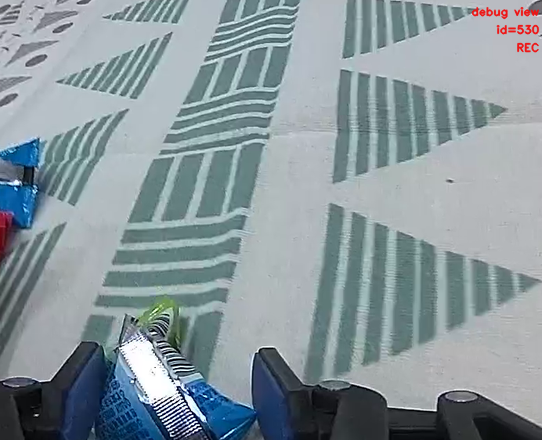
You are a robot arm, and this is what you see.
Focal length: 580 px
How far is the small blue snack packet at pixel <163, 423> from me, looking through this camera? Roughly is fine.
12 cm
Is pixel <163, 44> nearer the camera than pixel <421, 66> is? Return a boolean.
false
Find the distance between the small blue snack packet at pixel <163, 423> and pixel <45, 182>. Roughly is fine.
17 cm
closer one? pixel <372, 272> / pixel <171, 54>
pixel <372, 272>
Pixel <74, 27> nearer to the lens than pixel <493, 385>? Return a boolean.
false
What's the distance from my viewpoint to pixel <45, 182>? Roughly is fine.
26 cm
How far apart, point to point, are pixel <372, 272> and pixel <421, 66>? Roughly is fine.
11 cm
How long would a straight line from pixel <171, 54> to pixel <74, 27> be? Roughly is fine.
12 cm
